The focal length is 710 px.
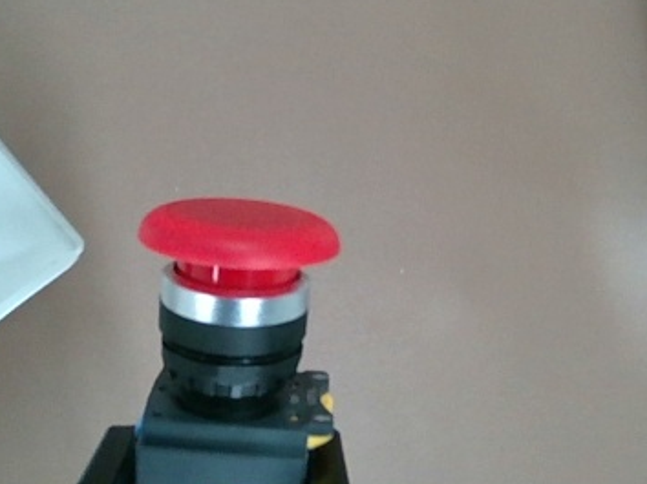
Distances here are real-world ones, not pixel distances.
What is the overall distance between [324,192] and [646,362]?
27.2cm

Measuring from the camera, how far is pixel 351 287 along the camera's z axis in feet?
1.594

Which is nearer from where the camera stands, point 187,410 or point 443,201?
point 187,410

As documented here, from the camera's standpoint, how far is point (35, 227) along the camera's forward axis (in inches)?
13.00

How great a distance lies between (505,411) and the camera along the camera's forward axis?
515 millimetres

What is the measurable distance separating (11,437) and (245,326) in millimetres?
365

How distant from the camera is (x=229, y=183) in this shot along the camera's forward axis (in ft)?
1.530

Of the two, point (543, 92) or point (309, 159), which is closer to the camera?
point (309, 159)

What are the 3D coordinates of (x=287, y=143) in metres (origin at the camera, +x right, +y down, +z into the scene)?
(-0.025, -0.067, 0.477)

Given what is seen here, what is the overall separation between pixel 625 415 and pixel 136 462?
1.577 feet

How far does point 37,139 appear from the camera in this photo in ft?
1.440

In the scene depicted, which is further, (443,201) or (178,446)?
(443,201)

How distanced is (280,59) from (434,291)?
19.2cm

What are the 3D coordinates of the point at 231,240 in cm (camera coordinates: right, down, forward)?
(-1.8, 0.0, 13.5)

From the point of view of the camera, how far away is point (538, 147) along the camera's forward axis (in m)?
0.522

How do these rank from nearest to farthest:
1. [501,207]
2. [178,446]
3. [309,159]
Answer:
[178,446], [309,159], [501,207]

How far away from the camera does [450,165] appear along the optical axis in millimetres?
505

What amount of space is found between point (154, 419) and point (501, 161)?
1.377 ft

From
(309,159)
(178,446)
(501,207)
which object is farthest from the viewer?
(501,207)

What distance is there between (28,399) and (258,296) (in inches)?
14.11

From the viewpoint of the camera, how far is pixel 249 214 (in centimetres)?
15.0

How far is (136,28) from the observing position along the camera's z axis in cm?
45.6

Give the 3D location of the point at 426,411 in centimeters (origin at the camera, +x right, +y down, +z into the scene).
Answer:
(7.1, 11.7, 50.0)
